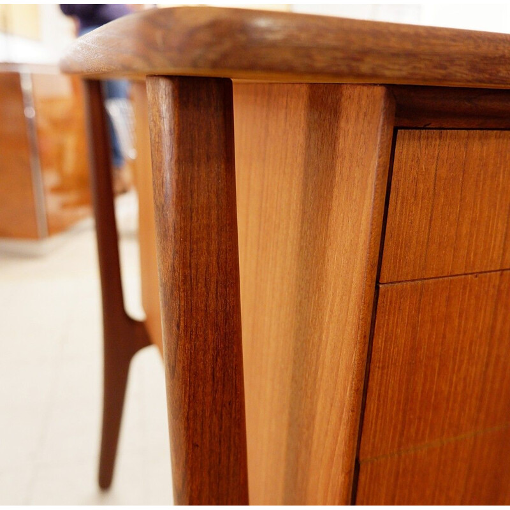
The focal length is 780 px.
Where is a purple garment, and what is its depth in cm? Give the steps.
Pixel: (95, 13)
Endpoints: (62, 11), (131, 13)
Size in pixels = √((131 - 62)² + (13 - 11)²) = 69 px
True size ≈ 38.0 cm
Distance = focal length × true size / size in pixels = 780 × 38.0 / 69 = 429.6 cm
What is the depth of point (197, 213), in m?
1.536
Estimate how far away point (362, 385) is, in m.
1.634
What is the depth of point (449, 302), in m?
1.658
